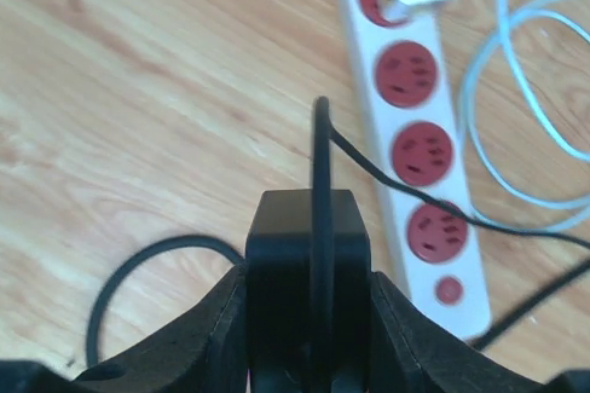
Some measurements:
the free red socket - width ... 3.5 cm
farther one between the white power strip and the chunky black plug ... the white power strip
